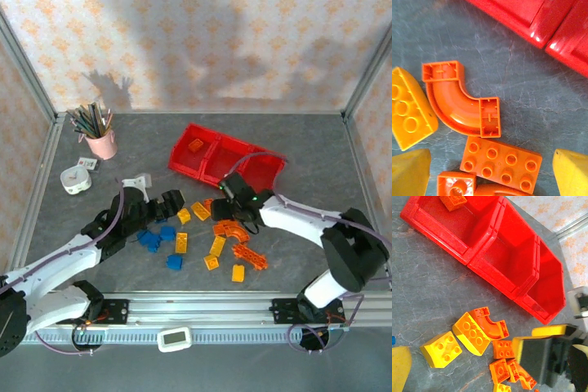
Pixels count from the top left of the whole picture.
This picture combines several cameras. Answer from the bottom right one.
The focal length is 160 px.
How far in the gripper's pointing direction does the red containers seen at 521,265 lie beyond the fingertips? 11 in.
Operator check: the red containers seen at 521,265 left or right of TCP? Right.
